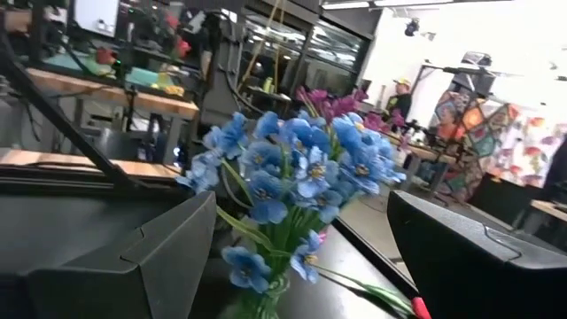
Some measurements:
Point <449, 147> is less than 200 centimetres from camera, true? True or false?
false
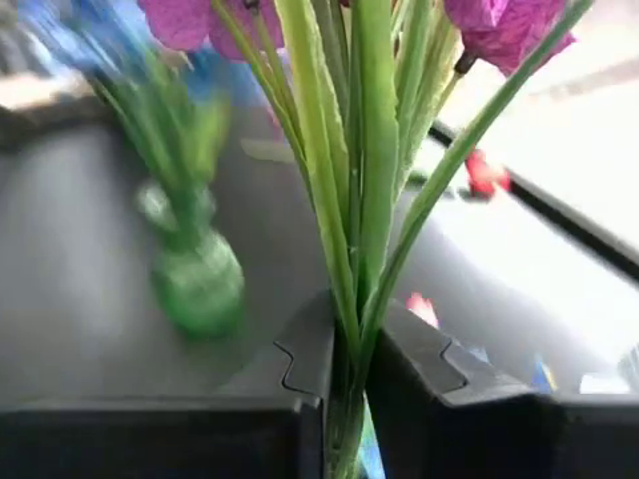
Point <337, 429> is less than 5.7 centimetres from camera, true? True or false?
false
